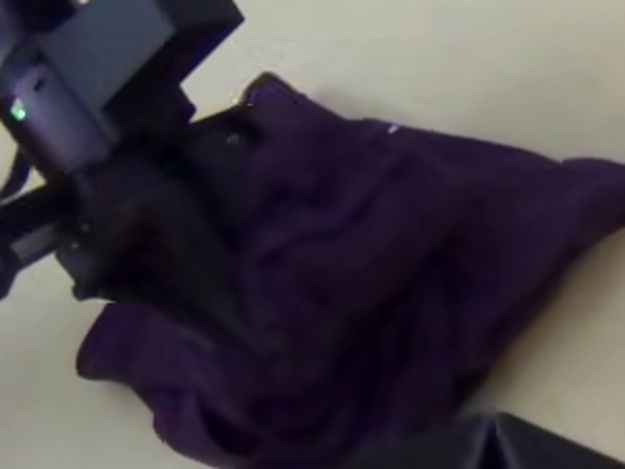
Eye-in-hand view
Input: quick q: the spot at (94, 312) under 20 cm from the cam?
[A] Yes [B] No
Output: [B] No
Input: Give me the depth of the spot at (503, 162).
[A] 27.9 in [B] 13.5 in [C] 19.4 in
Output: [B] 13.5 in
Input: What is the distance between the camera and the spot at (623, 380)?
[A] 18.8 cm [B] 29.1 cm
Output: [B] 29.1 cm
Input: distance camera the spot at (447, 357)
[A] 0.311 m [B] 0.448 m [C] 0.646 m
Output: [A] 0.311 m
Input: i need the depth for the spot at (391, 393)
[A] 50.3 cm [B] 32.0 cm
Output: [B] 32.0 cm
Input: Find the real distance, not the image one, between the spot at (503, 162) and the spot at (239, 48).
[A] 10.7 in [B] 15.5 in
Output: [A] 10.7 in
